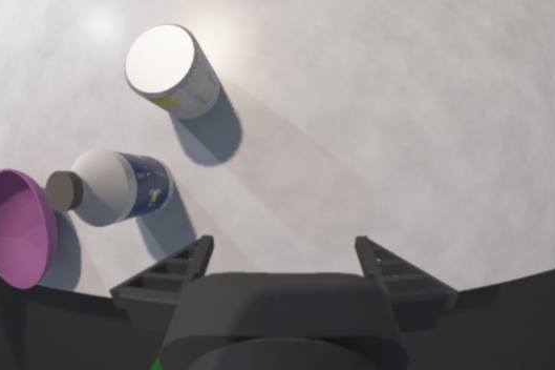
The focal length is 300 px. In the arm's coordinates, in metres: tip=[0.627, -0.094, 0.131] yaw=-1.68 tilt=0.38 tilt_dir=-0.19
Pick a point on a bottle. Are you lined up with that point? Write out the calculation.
Bottle: pixel (110, 187)
Where the gripper would land: (279, 204)
Error right in the image ≈ -0.136 m
Error up in the image ≈ 0.024 m
Image right, in the arm's axes = (cos(yaw), sin(yaw)) = (cos(-1.68), sin(-1.68)) = (-0.109, -0.994)
Image up, in the arm's axes = (-sin(yaw), cos(yaw)) = (0.994, -0.109)
Move = error right * image right + error up * image up = -0.136 * (-0.109, -0.994) + 0.024 * (0.994, -0.109) = (0.039, 0.133) m
Target = tip + move = (0.627, -0.094) + (0.039, 0.133) = (0.666, 0.039) m
Length of the move = sqrt(0.039^2 + 0.133^2) = 0.139 m
Lined up (within 0.02 m)? 0.139 >= 0.02, so no
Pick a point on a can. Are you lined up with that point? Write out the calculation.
Can: pixel (172, 72)
Where the gripper would land: (279, 204)
Error right in the image ≈ -0.094 m
Error up in the image ≈ 0.122 m
Image right, in the arm's axes = (cos(yaw), sin(yaw)) = (cos(-1.68), sin(-1.68)) = (-0.109, -0.994)
Image up, in the arm's axes = (-sin(yaw), cos(yaw)) = (0.994, -0.109)
Move = error right * image right + error up * image up = -0.094 * (-0.109, -0.994) + 0.122 * (0.994, -0.109) = (0.132, 0.080) m
Target = tip + move = (0.627, -0.094) + (0.132, 0.080) = (0.759, -0.014) m
Length of the move = sqrt(0.132^2 + 0.080^2) = 0.154 m
Lined up (within 0.02 m)? 0.154 >= 0.02, so no
